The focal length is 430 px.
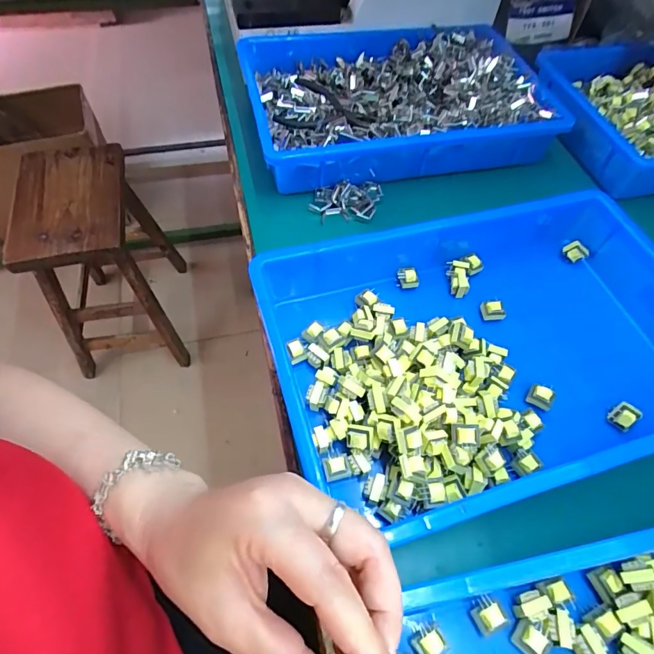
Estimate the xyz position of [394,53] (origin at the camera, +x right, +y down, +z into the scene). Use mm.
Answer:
(92, -372, 585)

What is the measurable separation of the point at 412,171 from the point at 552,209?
0.551ft

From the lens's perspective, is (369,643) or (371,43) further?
(371,43)

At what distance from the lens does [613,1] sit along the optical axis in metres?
0.65

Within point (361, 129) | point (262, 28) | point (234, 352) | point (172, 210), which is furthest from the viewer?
point (172, 210)

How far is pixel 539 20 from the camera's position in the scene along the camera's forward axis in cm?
56.6

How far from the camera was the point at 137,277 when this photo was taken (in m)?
0.97

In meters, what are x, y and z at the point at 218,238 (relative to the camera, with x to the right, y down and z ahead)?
(-0.343, -0.278, 1.353)

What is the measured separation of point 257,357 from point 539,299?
901 mm

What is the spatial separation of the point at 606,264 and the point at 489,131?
0.19 metres

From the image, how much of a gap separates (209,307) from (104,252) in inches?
20.99

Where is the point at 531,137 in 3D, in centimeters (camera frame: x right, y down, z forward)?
(23.5, -21.8, 49.4)

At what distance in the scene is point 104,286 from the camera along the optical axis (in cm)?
128.3

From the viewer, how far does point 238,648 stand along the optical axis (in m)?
0.18

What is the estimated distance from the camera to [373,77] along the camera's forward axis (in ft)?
1.92

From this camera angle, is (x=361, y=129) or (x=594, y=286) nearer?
(x=594, y=286)

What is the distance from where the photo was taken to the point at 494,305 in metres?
0.40

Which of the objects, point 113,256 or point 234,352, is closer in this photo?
point 113,256

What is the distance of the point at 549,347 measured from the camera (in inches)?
16.25

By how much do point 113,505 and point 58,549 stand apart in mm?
34

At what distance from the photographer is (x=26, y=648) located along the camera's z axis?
165mm

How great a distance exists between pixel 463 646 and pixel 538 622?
0.169 feet

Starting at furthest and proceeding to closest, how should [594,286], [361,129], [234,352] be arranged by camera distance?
[234,352] > [361,129] > [594,286]
